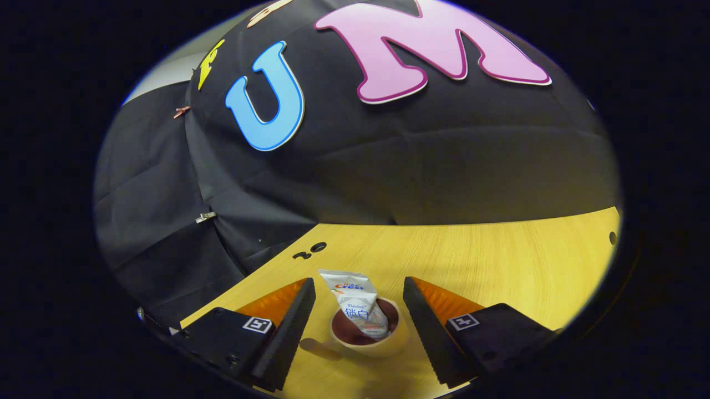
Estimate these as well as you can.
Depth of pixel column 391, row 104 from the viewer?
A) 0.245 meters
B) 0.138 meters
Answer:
A
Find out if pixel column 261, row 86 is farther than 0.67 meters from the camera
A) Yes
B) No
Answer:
B
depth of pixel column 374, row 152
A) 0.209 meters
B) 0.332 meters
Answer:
B
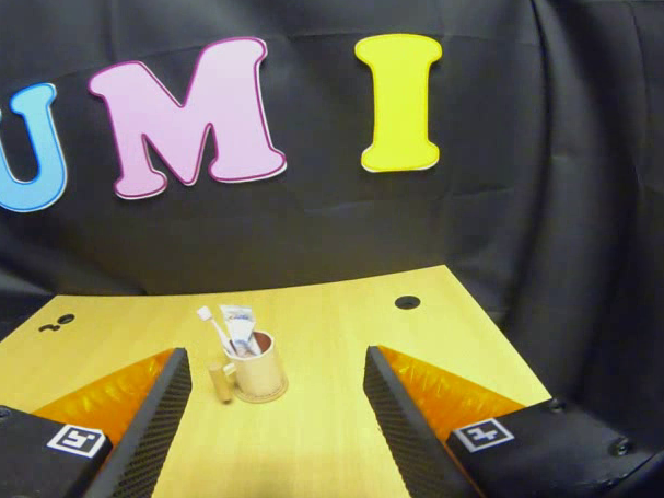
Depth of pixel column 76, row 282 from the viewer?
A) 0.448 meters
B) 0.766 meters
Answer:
B
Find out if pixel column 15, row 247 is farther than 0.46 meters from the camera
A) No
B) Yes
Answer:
B
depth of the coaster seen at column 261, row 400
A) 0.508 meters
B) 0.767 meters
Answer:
A
